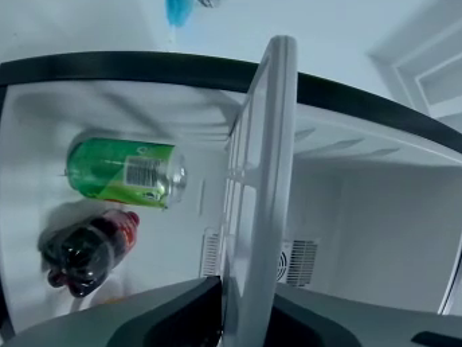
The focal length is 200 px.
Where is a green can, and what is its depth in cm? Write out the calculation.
Location: (125, 170)
Opposite edges: (121, 202), (129, 140)
Size in pixels = sqrt((129 - 121)^2 + (202 - 140)^2) = 63 px
True size: about 5.6 cm
Depth = focal length * true size / size in pixels = 200 * 5.6 / 63 = 17.8 cm
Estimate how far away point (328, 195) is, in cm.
32.8
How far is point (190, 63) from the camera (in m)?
0.105
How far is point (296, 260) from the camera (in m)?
0.326
